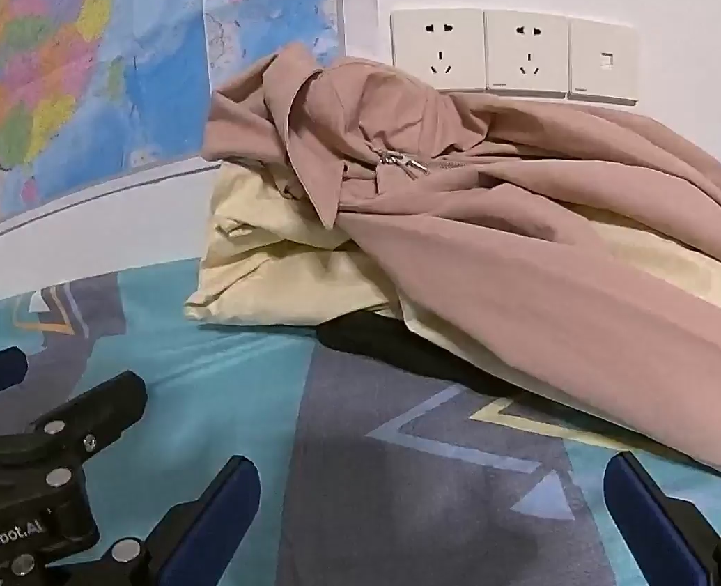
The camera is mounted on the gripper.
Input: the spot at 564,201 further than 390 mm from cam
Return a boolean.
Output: false
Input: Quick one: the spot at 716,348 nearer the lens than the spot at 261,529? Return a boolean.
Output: true
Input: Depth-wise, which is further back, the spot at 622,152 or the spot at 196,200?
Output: The spot at 196,200, it's more distant.
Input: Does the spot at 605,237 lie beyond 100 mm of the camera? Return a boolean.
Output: true
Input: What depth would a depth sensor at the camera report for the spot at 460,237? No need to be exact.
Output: Approximately 215 mm.
